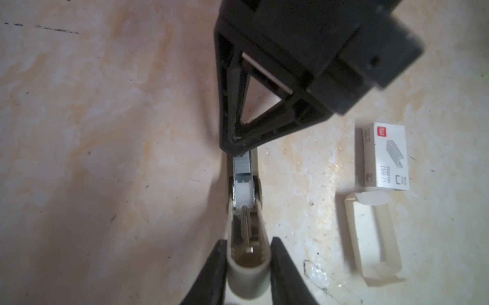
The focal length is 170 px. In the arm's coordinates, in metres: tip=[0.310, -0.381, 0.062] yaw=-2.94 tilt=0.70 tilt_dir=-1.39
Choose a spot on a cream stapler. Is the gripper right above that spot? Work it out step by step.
Cream stapler: at (247, 274)
Spot straight below the gripper: (246, 249)
Error right in the picture ≈ -0.001 m
Error up in the picture ≈ -0.004 m
Picture right, in the arm's axes = (cos(yaw), sin(yaw)) = (cos(-2.94), sin(-2.94)) = (-0.980, -0.200)
Picture up, in the arm's axes = (-sin(yaw), cos(yaw)) = (0.200, -0.980)
Move = error right × picture right + error up × picture up = -0.001 × (-0.980, -0.200) + (-0.004) × (0.200, -0.980) = (0.000, 0.004) m
Goal = tip + move = (0.310, -0.381) + (0.000, 0.004) = (0.310, -0.377) m
Distance to move = √(0.000² + 0.004²) = 0.004 m
Lined up (within 0.02 m)? 0.004 < 0.02, so yes
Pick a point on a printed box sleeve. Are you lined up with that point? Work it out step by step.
Printed box sleeve: at (383, 155)
Spot straight below the gripper: (246, 249)
Error right in the picture ≈ 0.120 m
Error up in the picture ≈ 0.057 m
Picture right, in the arm's axes = (cos(yaw), sin(yaw)) = (cos(-2.94), sin(-2.94)) = (-0.980, -0.200)
Picture up, in the arm's axes = (-sin(yaw), cos(yaw)) = (0.200, -0.980)
Move = error right × picture right + error up × picture up = 0.120 × (-0.980, -0.200) + 0.057 × (0.200, -0.980) = (-0.106, -0.080) m
Goal = tip + move = (0.310, -0.381) + (-0.106, -0.080) = (0.204, -0.461) m
Distance to move = √((-0.106)² + (-0.080)²) = 0.133 m
Lined up (within 0.02 m)? 0.133 ≥ 0.02, so no
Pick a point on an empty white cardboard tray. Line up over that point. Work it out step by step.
Empty white cardboard tray: at (370, 238)
Spot straight below the gripper: (246, 249)
Error right in the picture ≈ 0.110 m
Error up in the picture ≈ -0.007 m (measured parallel to the ground, though from here the point appears above the landing spot)
Picture right, in the arm's axes = (cos(yaw), sin(yaw)) = (cos(-2.94), sin(-2.94)) = (-0.980, -0.200)
Picture up, in the arm's axes = (-sin(yaw), cos(yaw)) = (0.200, -0.980)
Move = error right × picture right + error up × picture up = 0.110 × (-0.980, -0.200) + (-0.007) × (0.200, -0.980) = (-0.109, -0.015) m
Goal = tip + move = (0.310, -0.381) + (-0.109, -0.015) = (0.201, -0.396) m
Distance to move = √((-0.109)² + (-0.015)²) = 0.110 m
Already lined up (within 0.02 m)? 0.110 ≥ 0.02, so no
